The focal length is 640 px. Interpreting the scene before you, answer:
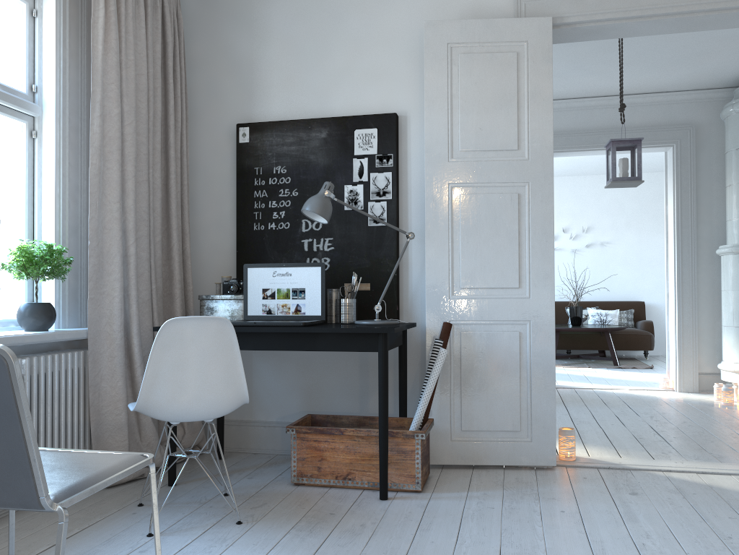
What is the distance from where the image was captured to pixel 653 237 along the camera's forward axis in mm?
9820

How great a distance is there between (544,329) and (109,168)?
2.30m

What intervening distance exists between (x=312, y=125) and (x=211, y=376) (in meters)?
1.73

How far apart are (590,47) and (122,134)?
142 inches

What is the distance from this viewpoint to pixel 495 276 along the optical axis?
333cm

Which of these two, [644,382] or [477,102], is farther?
[644,382]

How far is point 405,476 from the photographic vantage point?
293 centimetres

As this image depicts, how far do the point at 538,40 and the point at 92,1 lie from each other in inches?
86.3

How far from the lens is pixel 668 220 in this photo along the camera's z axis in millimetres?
6245

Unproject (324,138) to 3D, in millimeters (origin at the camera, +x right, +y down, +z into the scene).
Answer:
(-254, -850, 3608)

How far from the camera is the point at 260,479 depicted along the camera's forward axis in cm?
316

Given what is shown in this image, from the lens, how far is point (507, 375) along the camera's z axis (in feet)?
10.9

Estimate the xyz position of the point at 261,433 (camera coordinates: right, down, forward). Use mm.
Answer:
(-625, 833, 3707)

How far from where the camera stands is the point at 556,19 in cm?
336

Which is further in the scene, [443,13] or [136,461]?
[443,13]

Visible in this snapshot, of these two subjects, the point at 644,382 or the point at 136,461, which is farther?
the point at 644,382

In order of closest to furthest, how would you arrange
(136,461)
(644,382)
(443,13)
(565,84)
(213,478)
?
(136,461) < (213,478) < (443,13) < (565,84) < (644,382)

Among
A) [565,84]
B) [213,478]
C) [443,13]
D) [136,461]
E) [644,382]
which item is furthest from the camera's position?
[644,382]

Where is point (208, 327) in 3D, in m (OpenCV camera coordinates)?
(-0.61, 0.15, 2.43)

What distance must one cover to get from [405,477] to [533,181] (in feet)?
5.33

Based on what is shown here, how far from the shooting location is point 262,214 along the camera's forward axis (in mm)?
3682

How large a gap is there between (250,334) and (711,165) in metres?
5.03

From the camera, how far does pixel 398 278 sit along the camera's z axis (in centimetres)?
352
